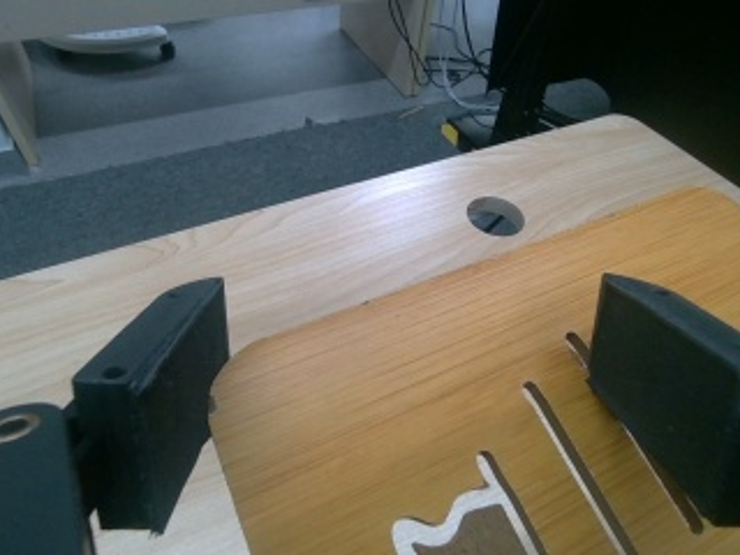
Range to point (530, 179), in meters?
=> 0.468 m
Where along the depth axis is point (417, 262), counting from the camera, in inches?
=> 15.2 in
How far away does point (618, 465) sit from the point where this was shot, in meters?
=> 0.088 m
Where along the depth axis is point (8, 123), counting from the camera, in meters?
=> 1.204 m
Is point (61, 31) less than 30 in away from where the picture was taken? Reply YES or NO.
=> NO
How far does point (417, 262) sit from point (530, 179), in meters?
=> 0.160 m
